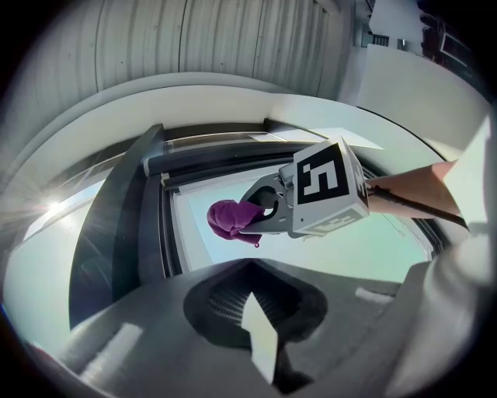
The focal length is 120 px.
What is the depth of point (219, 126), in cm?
84.9
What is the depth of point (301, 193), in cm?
11.0
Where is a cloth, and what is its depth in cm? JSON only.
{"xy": [229, 220], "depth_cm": 18.8}
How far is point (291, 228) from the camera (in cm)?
14.4
